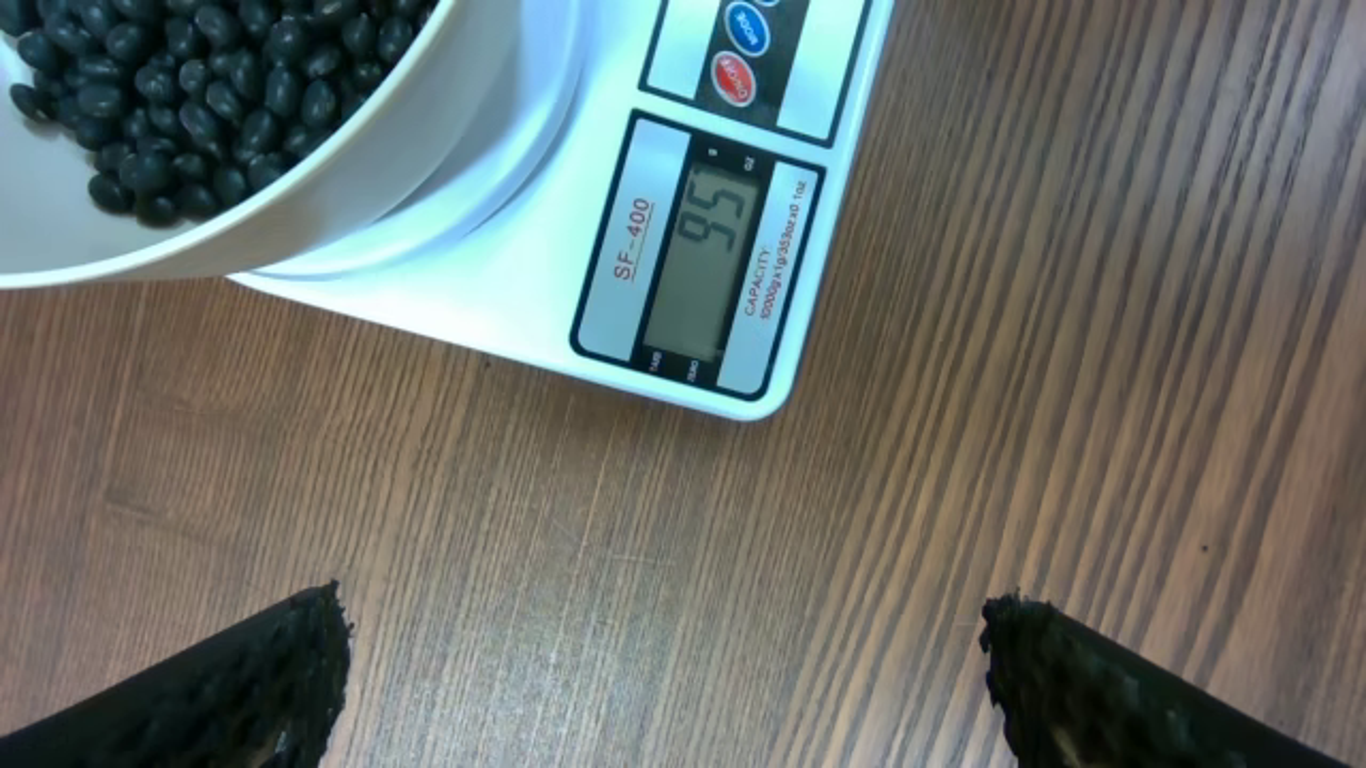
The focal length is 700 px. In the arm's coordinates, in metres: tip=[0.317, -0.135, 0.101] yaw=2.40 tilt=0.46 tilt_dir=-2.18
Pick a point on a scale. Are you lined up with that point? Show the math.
Scale: at (605, 248)
Going straight down, the gripper lands at: (706, 499)
Error right in the image ≈ -0.027 m
Error up in the image ≈ 0.071 m
Image right, in the arm's axes = (cos(yaw), sin(yaw)) = (cos(2.40), sin(2.40)) = (-0.737, 0.675)
Image up, in the arm's axes = (-sin(yaw), cos(yaw)) = (-0.675, -0.737)
Move = error right × image right + error up × image up = -0.027 × (-0.737, 0.675) + 0.071 × (-0.675, -0.737) = (-0.028, -0.071) m
Target = tip + move = (0.317, -0.135) + (-0.028, -0.071) = (0.289, -0.206) m
Distance to move = √((-0.028)² + (-0.071)²) = 0.076 m
Lined up (within 0.02 m)? 0.076 ≥ 0.02, so no
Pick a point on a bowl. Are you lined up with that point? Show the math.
Bowl: at (69, 244)
Going straight down, the gripper lands at: (706, 499)
Error right in the image ≈ -0.136 m
Error up in the image ≈ 0.063 m
Image right, in the arm's axes = (cos(yaw), sin(yaw)) = (cos(2.40), sin(2.40)) = (-0.737, 0.675)
Image up, in the arm's axes = (-sin(yaw), cos(yaw)) = (-0.675, -0.737)
Move = error right × image right + error up × image up = -0.136 × (-0.737, 0.675) + 0.063 × (-0.675, -0.737) = (0.058, -0.138) m
Target = tip + move = (0.317, -0.135) + (0.058, -0.138) = (0.375, -0.273) m
Distance to move = √(0.058² + (-0.138)²) = 0.150 m
Lined up (within 0.02 m)? 0.150 ≥ 0.02, so no
